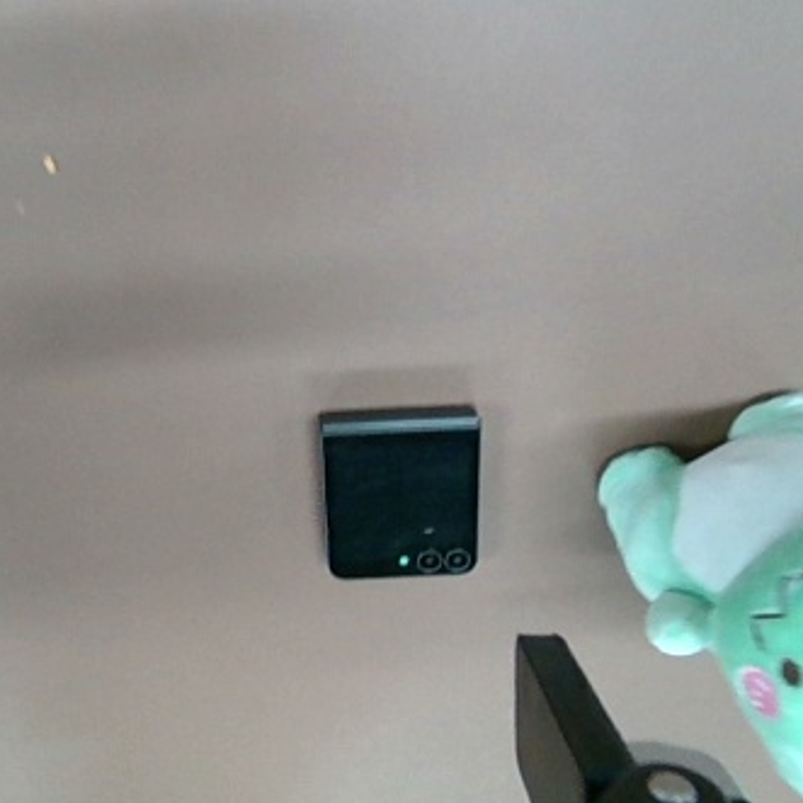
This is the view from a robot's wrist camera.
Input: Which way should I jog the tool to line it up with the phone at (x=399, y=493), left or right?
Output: Right
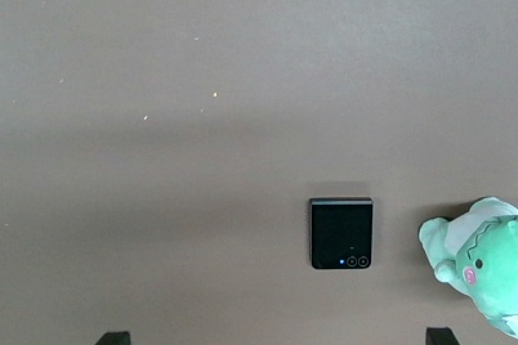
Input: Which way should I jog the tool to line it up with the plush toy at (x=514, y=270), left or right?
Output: Right
